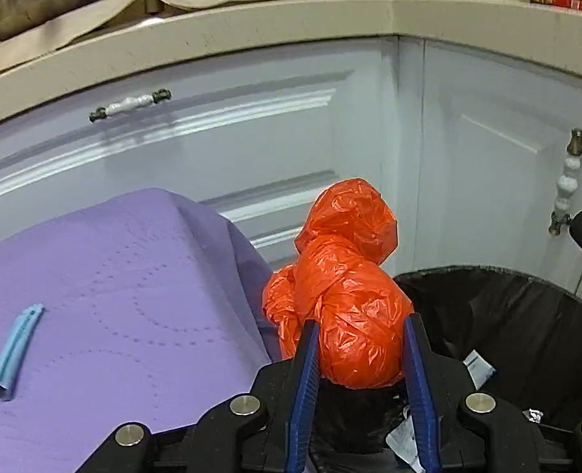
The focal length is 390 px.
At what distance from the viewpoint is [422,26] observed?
450mm

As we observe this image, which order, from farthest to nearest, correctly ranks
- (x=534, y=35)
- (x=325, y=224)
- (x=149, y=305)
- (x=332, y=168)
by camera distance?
(x=332, y=168)
(x=534, y=35)
(x=149, y=305)
(x=325, y=224)

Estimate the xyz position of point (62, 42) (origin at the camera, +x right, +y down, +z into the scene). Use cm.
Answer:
(-34.5, -27.1, 43.7)

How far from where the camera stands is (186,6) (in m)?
0.46

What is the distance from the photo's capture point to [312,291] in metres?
0.13

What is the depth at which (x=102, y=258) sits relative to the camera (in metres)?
0.30

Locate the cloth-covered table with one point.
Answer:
(72, 316)

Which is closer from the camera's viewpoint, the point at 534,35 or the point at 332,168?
the point at 534,35

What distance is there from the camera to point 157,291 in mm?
255

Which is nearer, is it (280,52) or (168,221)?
(168,221)

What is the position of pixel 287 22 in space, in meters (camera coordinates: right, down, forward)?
(-0.016, -0.289, 0.470)

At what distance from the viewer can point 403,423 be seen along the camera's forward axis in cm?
34.9

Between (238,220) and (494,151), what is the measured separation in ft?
1.32

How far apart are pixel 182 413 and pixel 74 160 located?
0.46m

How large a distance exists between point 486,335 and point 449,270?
0.08m

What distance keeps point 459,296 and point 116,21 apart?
56.9 cm

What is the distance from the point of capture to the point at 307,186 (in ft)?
2.10

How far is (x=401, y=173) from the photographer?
0.67m
